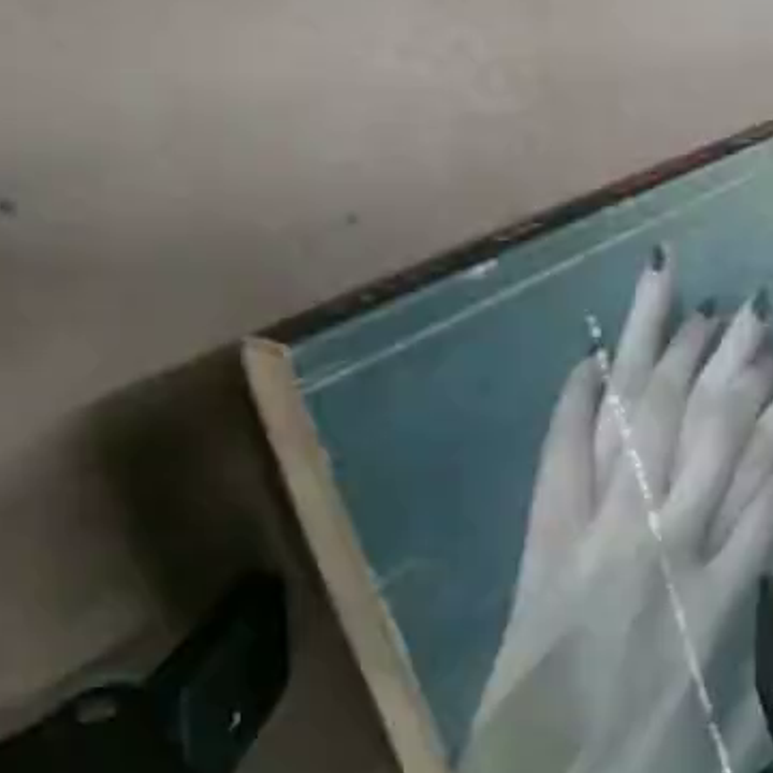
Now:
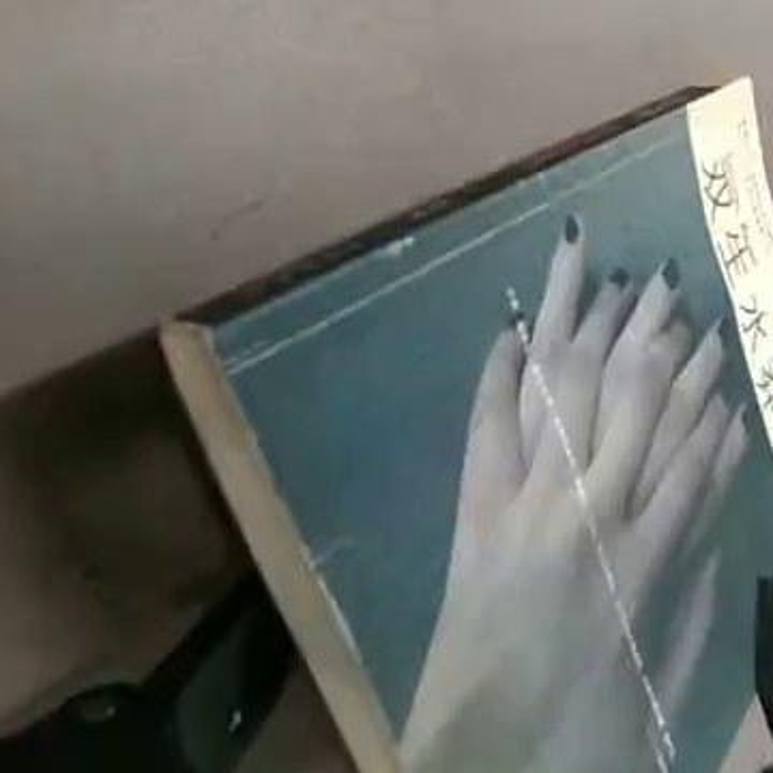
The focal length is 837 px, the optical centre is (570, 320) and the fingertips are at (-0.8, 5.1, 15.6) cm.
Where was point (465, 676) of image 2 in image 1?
[524, 702]
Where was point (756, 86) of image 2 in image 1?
out of view
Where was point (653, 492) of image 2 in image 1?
[731, 531]
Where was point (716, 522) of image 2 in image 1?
out of view
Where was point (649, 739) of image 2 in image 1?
out of view
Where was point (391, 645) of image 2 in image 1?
[450, 667]
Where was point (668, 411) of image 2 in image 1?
[752, 447]
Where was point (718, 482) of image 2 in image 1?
out of view
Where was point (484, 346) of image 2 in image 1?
[561, 373]
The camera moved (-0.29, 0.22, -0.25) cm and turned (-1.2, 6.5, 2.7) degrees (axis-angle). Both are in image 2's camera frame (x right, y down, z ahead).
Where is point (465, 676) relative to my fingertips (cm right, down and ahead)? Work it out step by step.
In image 1: (524, 702)
Lens distortion: small
With the camera's turn undone = (524, 702) rotated by (1.2, -6.5, -2.7) degrees = (446, 689)
Parallax in x = 446 - 465 = -19 px
Pixels from centre = 446 - 570 = -124 px
Depth = (focal length * move right - pixels from centre * move ahead) / parallax = (837 * (-0.29) - (-124) * (-0.25)) / (-19) = (-242.73 - 31) / (-19) = -273.73 / (-19) = 14.4 cm
Right of the camera = (x - centre x) * depth / focal length = (465 - 570) * 14.4 / 837 = -1.8 cm
Down from the camera = (y - centre y) * depth / focal length = (676 - 320) * 14.4 / 837 = 6.1 cm
Offset = (right, down, depth) - fingertips = (-1.8, 6.1, 14.4) - (-0.8, 5.1, 15.6) = (-1.0, 1.0, -1.2) cm
Between the fingers? yes
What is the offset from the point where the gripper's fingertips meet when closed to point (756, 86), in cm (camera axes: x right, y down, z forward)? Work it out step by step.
In image 1: out of view, so can't triangulate
Depth by eye ≈ 31.4 cm
Right of the camera = (x - centre x) * depth / focal length = (756 - 570) * 31.4 / 837 = 7.0 cm
Down from the camera = (y - centre y) * depth / focal length = (86 - 320) * 31.4 / 837 = -8.8 cm
Offset = (right, down, depth) - fingertips = (7.0, -8.8, 31.4) - (-0.8, 5.1, 15.6) = (7.8, -13.9, 15.8) cm
Between the fingers? no
